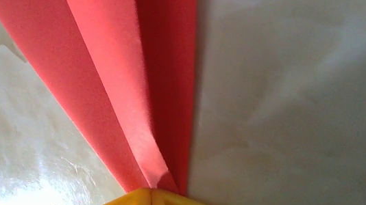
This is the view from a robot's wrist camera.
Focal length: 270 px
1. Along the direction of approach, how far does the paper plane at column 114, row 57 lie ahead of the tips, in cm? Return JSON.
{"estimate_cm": 1.0}
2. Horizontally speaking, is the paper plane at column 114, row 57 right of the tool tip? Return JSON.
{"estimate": false}
